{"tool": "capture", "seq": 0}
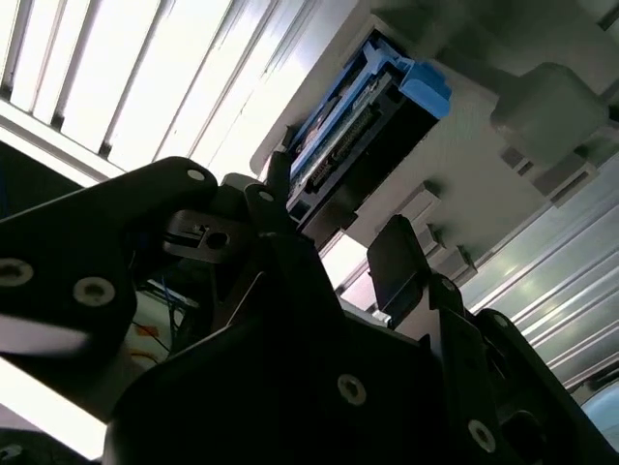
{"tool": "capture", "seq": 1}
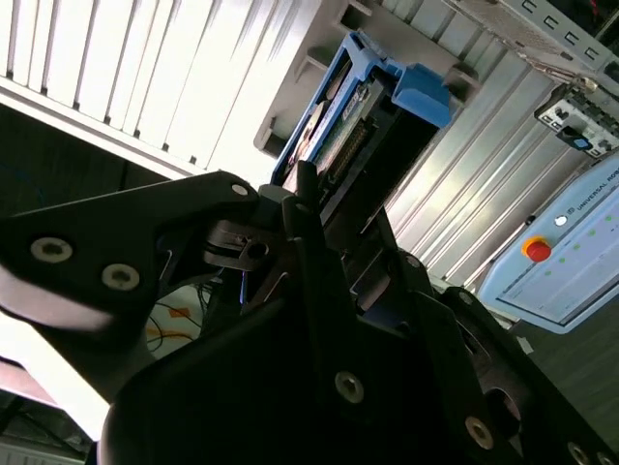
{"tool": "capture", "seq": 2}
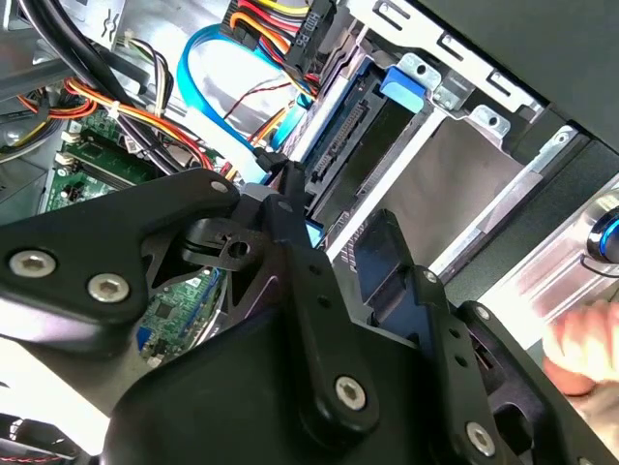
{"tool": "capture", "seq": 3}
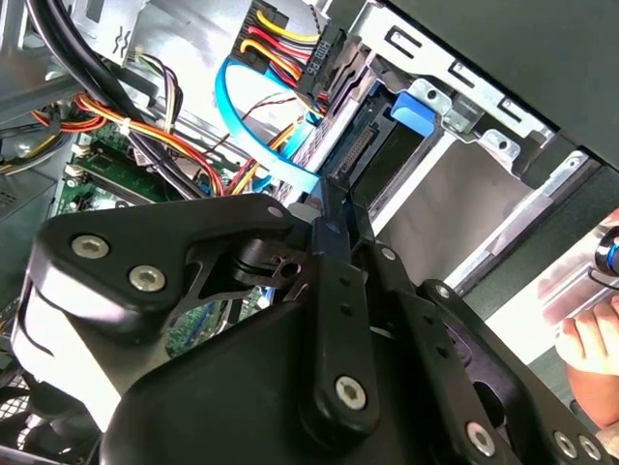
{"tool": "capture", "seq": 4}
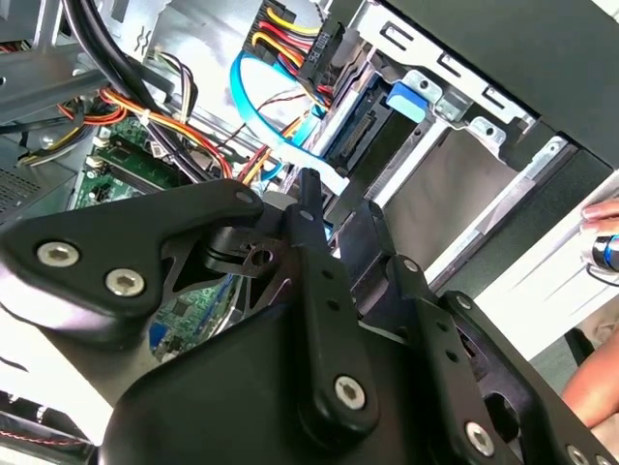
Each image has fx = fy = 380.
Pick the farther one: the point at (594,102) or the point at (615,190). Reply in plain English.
As for the point at (594,102) and the point at (615,190), the farther away is the point at (615,190).
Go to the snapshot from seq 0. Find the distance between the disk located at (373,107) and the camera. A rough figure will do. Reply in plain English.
The disk located at (373,107) appears at a camera distance of 13 cm.
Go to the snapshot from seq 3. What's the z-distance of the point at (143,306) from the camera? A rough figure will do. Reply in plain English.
The point at (143,306) has a depth from the camera of 7 cm.
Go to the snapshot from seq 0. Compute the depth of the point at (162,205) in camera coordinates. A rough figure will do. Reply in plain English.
From the look of it, the point at (162,205) is 9 cm from the camera.
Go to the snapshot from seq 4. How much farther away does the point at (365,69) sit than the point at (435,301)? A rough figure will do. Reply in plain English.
Behind the point at (435,301), at a greater camera distance, sits the point at (365,69), by 7 cm.
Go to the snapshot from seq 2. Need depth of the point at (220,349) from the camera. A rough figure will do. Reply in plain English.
The point at (220,349) lies at roughly 7 cm from the camera.
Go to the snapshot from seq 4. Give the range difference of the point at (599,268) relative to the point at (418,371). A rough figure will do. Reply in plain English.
The additional distance from the camera to the point at (599,268), beyond the point at (418,371), is 28 cm.
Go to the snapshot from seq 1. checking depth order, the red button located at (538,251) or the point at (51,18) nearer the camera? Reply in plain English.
In the comparison between the red button located at (538,251) and the point at (51,18), the closer to the camera is the point at (51,18).
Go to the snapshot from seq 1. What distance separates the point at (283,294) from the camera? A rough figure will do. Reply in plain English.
The point at (283,294) appears at a camera distance of 9 cm.
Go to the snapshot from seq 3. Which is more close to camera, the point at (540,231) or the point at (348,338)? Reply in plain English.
Of the point at (540,231) and the point at (348,338), the lower depth value goes to the point at (348,338).
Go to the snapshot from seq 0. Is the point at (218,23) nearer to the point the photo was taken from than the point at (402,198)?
yes
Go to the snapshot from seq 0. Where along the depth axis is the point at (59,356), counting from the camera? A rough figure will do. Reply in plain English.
The distance from the camera to the point at (59,356) comes out to 6 cm.
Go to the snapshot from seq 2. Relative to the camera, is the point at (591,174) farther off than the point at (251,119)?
no
